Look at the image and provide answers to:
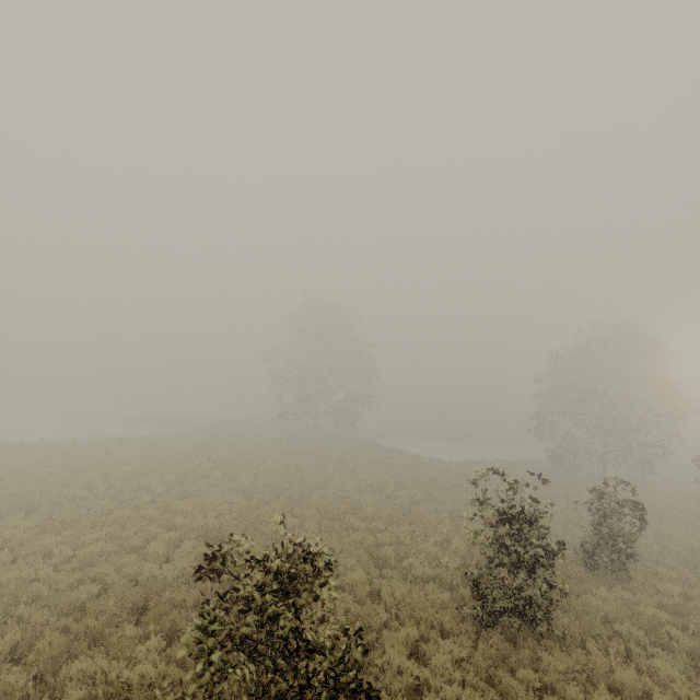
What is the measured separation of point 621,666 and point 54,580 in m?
14.0

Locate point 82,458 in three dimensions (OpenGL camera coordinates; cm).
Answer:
(-1602, -652, -2097)

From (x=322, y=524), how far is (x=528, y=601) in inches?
336

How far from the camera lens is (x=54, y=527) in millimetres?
11562

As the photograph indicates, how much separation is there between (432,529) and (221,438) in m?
27.1

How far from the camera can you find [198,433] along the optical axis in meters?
34.8

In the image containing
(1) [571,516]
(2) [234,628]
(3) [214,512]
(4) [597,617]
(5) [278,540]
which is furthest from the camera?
(1) [571,516]

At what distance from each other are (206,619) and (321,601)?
1.84 meters

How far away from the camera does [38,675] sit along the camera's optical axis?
619cm

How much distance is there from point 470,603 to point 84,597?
31.2ft

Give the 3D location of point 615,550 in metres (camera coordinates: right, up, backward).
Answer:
(9.29, -7.03, -12.26)

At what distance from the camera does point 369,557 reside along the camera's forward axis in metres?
11.6

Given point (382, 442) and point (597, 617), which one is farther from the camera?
point (382, 442)

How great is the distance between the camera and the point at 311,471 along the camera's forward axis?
76.8 feet

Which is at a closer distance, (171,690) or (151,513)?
(171,690)

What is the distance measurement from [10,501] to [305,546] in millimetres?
14903

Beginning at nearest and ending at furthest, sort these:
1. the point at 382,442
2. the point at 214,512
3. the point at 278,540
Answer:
the point at 278,540 → the point at 214,512 → the point at 382,442

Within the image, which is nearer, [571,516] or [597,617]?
[597,617]

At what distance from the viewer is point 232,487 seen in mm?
18078
